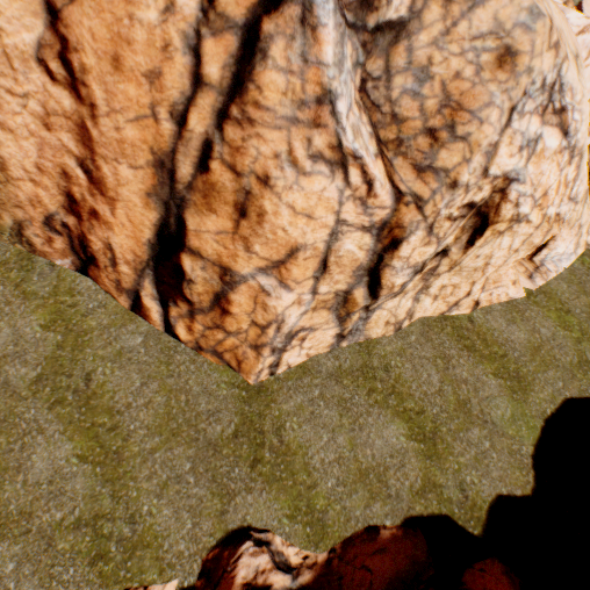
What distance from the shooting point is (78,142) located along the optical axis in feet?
24.7

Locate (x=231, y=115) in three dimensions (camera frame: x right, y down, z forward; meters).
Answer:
(-1.08, -3.13, 6.35)

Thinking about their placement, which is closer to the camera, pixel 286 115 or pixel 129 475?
pixel 286 115

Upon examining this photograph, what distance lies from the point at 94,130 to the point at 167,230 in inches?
89.1

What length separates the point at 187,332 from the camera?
8.92 m

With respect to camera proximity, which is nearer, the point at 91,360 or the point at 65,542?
the point at 65,542

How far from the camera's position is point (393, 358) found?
9.54 m

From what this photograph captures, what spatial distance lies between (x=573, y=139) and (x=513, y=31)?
293 cm

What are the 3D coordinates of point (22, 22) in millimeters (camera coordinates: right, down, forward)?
(-4683, -4731, 6520)

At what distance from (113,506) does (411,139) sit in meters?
8.94

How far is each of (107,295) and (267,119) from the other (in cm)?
591

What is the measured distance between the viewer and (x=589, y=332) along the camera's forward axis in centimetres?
1068

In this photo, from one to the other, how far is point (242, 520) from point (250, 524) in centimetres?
17

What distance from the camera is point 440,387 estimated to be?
9338mm

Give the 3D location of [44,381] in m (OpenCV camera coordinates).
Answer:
(-5.24, 1.79, 8.45)

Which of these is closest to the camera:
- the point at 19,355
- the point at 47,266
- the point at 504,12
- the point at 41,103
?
the point at 504,12

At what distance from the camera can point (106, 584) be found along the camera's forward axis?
7.10 meters

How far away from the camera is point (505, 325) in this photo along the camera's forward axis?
10.3 metres

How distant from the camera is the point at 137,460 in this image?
7.99m

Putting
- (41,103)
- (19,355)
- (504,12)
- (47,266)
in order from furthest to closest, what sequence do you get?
(47,266) > (19,355) > (41,103) > (504,12)

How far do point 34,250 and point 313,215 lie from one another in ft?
23.1

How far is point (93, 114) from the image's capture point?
279 inches

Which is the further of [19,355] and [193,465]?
[19,355]
